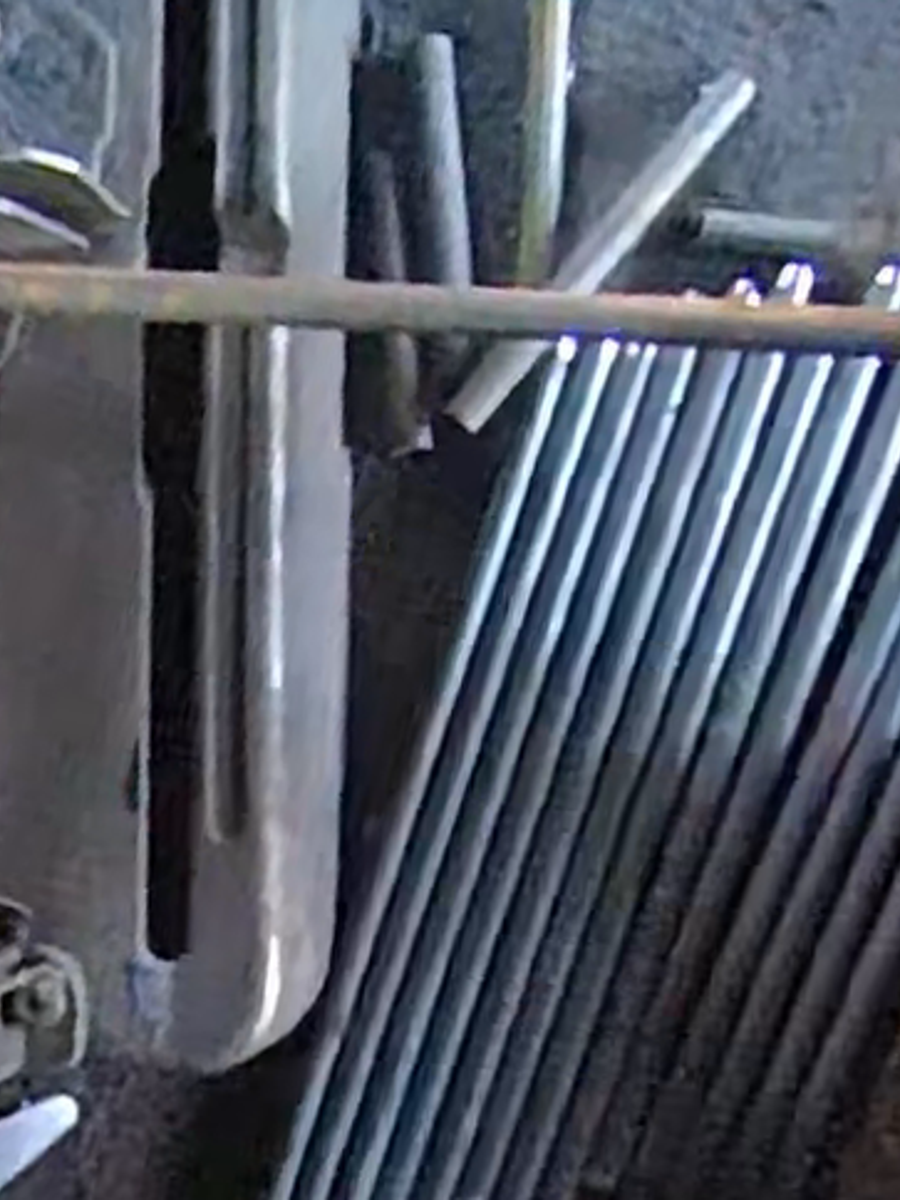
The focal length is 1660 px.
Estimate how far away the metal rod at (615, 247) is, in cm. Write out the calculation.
Endpoints: (745, 75), (458, 423)
True size ≈ 14.0 cm
Size in the image = √((745 - 458)² + (423 - 75)²) = 451 px
Distance = focal length · true size / size in the image = 1660 · 14.0 / 451 = 51.5 cm
